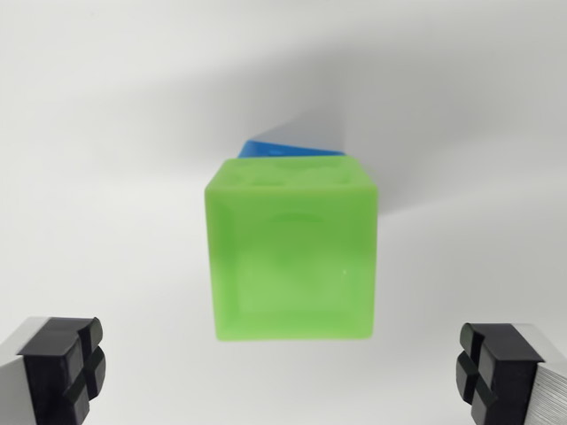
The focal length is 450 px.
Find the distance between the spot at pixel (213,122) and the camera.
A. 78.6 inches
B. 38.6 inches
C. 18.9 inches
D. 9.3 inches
D
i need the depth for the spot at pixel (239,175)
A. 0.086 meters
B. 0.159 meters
B
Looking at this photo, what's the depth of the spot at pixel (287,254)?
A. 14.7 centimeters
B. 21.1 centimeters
A
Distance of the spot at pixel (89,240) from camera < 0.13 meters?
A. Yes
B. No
B
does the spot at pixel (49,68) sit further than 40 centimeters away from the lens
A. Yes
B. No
B
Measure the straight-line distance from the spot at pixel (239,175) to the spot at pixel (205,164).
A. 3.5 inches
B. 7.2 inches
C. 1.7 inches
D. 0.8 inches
A
